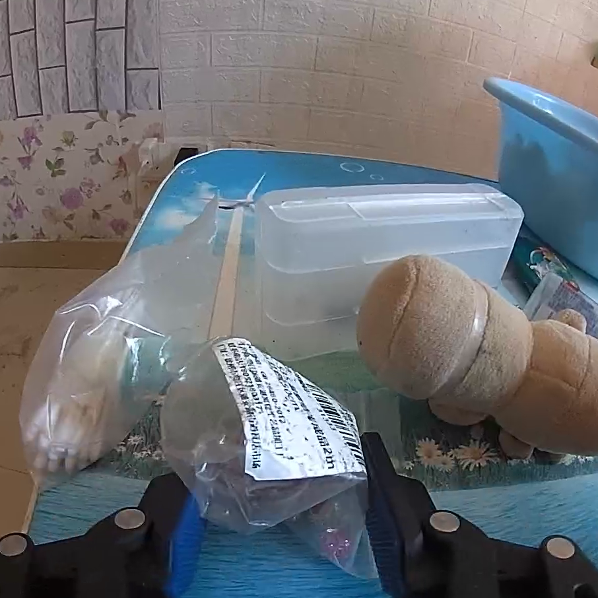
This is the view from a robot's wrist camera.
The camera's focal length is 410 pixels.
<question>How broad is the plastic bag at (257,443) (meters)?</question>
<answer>0.052m</answer>
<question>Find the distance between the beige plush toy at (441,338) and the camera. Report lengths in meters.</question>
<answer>0.107m</answer>
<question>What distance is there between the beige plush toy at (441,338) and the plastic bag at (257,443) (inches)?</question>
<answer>2.3in</answer>
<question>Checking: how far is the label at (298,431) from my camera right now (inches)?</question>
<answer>3.5in</answer>
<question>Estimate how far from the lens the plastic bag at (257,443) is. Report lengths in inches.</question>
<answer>3.2in</answer>
